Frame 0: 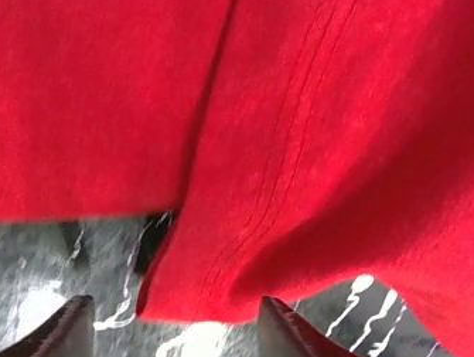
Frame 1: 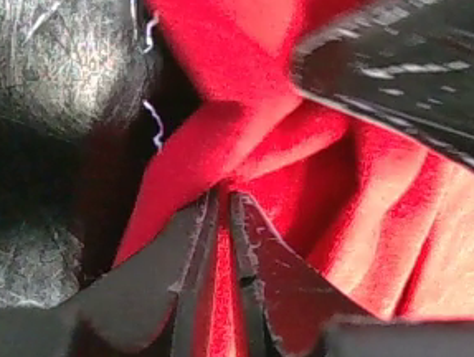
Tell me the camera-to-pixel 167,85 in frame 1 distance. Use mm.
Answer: 134
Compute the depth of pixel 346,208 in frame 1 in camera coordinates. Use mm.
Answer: 174
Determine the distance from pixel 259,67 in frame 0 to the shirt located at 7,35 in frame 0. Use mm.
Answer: 54
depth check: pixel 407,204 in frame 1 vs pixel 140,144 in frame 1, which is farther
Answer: pixel 407,204 in frame 1
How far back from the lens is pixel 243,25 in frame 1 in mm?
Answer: 134
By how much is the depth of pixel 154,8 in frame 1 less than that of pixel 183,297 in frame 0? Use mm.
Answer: 27
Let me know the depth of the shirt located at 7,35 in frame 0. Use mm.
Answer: 112
